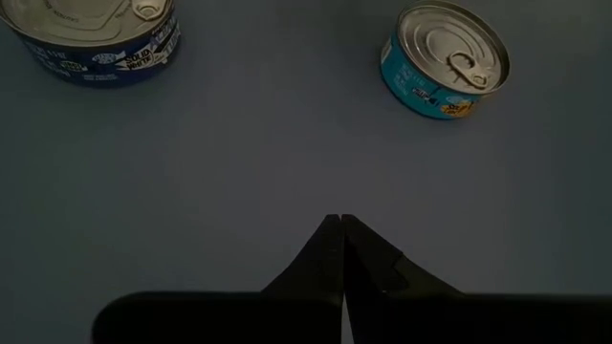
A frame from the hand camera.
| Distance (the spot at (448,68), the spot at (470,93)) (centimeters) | 2.2 |
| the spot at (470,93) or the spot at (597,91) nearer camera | spot at (470,93) |
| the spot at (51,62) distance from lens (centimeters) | 16.3 |
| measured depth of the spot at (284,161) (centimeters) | 18.6 |
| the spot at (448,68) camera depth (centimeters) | 20.7 |
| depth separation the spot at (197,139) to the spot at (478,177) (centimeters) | 3.2 |
